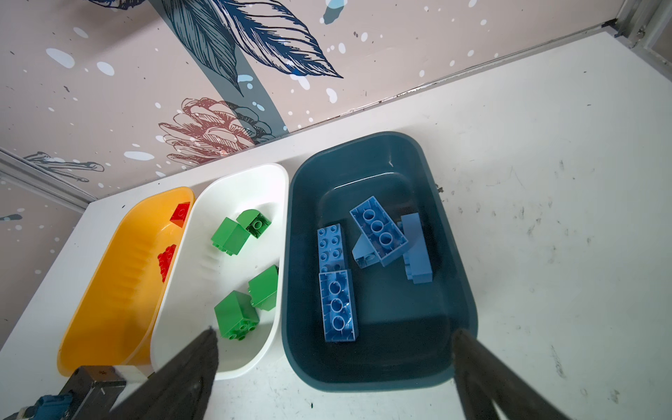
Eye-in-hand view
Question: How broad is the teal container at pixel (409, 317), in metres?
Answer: 0.164 m

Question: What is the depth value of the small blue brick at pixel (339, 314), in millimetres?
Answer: 242 mm

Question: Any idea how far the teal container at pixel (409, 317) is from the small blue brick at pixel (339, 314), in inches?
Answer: 2.8 in

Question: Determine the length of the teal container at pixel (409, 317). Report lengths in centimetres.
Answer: 24.3 cm

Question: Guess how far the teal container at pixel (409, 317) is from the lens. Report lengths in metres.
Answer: 0.240 m

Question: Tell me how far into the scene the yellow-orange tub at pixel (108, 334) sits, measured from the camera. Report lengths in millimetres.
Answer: 350 mm

